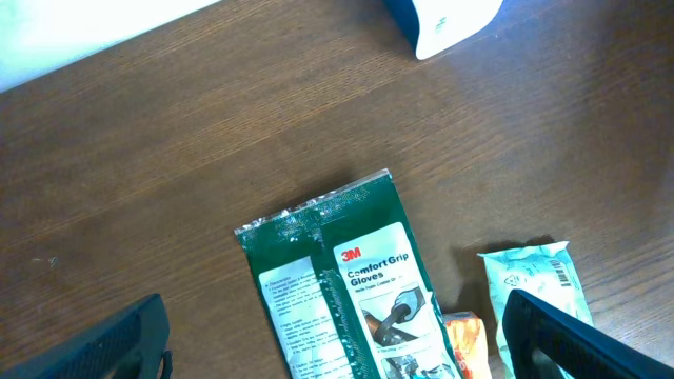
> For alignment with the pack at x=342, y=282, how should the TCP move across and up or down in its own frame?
Right: 0.4 centimetres, then down: 11.4 centimetres
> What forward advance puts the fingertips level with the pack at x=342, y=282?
14.2 centimetres
